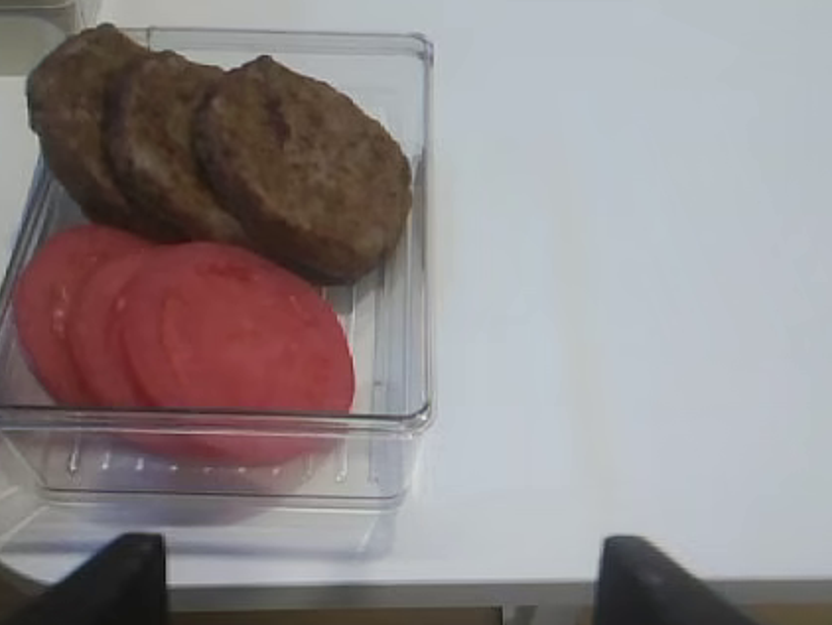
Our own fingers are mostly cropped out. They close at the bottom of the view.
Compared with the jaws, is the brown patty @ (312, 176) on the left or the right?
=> Left, that's it.
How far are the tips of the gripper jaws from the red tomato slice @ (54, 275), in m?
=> Roughly 0.221 metres.
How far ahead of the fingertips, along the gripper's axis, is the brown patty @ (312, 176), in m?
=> Approximately 0.253 metres.
